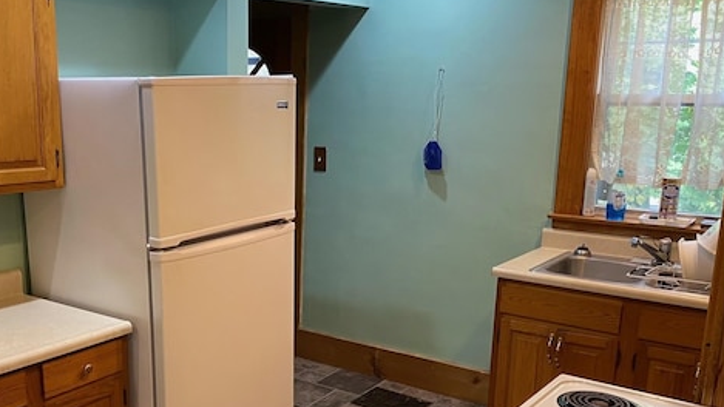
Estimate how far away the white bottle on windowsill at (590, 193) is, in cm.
340.7
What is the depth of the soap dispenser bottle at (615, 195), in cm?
330.5
